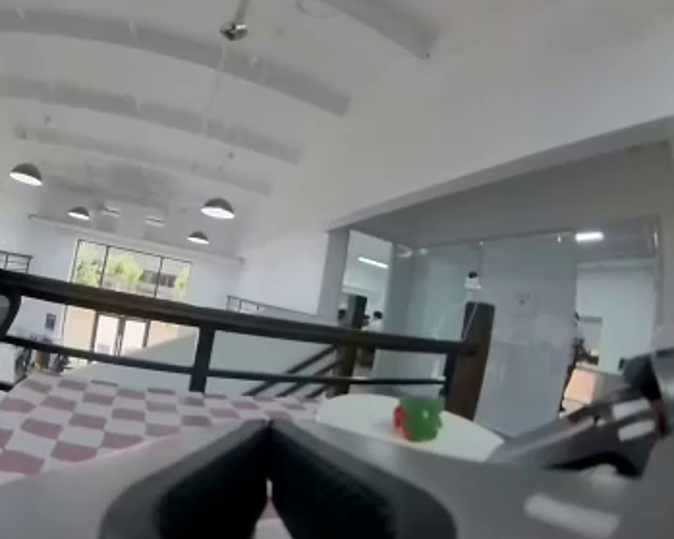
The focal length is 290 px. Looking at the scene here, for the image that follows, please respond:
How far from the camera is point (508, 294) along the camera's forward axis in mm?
3709

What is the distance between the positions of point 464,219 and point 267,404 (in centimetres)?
375.4

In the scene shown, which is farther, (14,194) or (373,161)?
(14,194)

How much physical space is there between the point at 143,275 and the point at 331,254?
383.4 cm

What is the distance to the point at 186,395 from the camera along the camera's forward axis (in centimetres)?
79.5

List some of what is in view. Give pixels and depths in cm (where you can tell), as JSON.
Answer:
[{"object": "plate", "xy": [365, 414]}, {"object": "table", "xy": [70, 431], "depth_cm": 38.5}]

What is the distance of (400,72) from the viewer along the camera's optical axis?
2.820 meters

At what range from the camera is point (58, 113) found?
118.05 inches

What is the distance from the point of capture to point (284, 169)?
5027mm

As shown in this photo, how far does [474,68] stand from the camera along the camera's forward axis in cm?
202.6

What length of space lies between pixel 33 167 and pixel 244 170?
11.608ft

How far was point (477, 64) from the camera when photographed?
200.0 cm

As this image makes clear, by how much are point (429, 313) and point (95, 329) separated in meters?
6.155

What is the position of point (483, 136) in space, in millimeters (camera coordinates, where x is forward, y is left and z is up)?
(1931, -1044, 904)

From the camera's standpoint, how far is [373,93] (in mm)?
3212

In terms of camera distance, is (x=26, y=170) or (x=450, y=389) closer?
(x=450, y=389)

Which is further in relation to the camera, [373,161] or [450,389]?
[373,161]

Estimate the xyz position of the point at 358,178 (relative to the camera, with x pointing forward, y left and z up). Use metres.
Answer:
(3.278, -0.259, 1.015)
